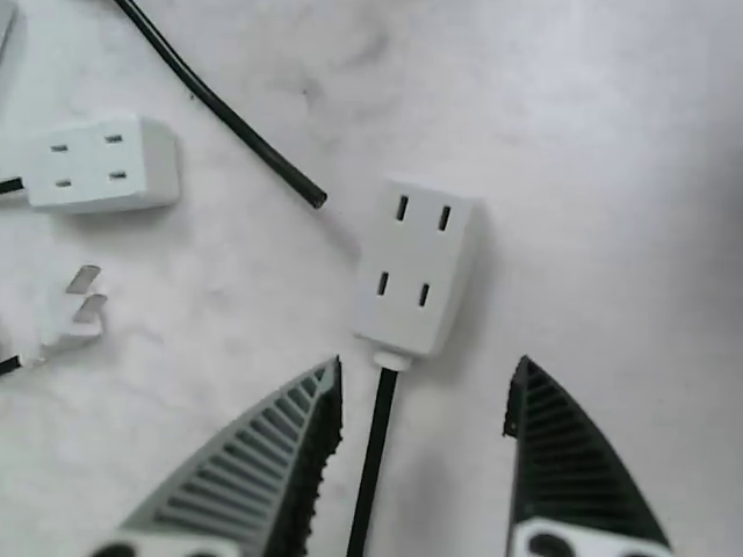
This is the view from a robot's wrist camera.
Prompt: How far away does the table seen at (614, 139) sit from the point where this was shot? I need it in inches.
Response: 5 inches

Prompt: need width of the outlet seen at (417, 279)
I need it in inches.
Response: 1 inch

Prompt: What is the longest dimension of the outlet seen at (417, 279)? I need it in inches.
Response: 2 inches

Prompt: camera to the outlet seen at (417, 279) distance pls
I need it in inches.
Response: 6 inches

